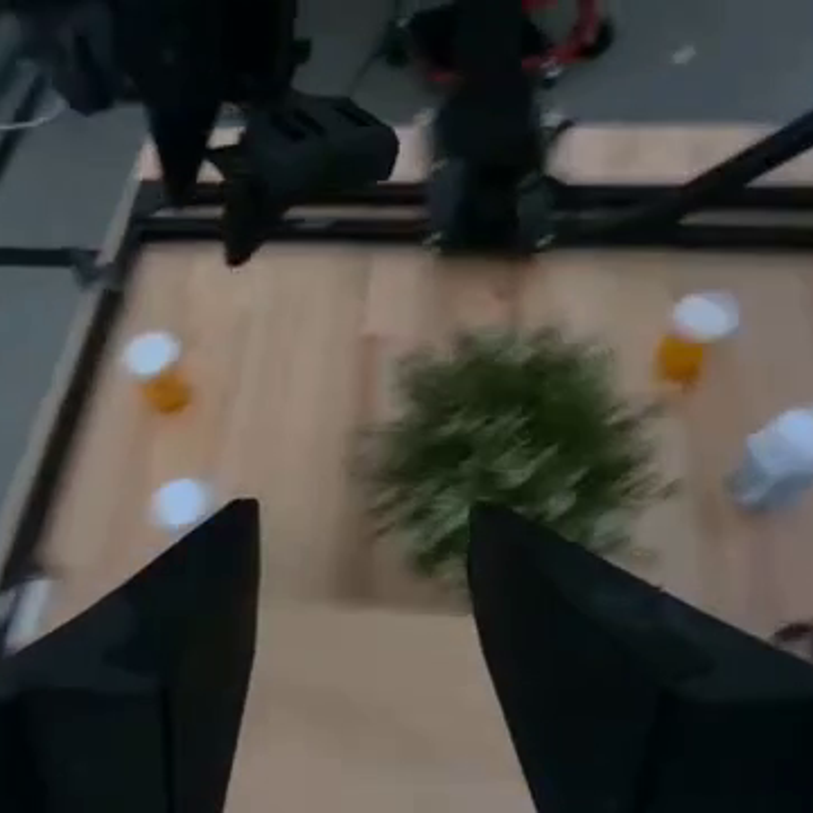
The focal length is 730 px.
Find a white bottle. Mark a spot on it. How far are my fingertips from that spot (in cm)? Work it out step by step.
Where the fingertips would meet: at (377, 540), depth ≈ 11.0 cm
White bottle: at (793, 450), depth ≈ 50.5 cm
Forward = object depth - fingertip depth = 50.5 - 11.0 = 39.5 cm
Right of the fingertips ≈ 32.7 cm
Down from the fingertips ≈ 0.7 cm
Distance = √(forward² + right² + down²) = √(39.5² + 32.7² + 0.7²) = 51.3 cm
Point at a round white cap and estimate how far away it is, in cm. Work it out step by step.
Location: (703, 317)
Edges: (674, 317), (737, 317)
Size in pixels = 737 - 674 = 63 px
Actual size ≈ 5.0 cm
Depth = focal length × actual size / size in pixels = 730 × 5.0 / 63 = 57.9 cm
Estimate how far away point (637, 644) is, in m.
0.065
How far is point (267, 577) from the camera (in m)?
0.572
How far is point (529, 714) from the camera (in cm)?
8.6
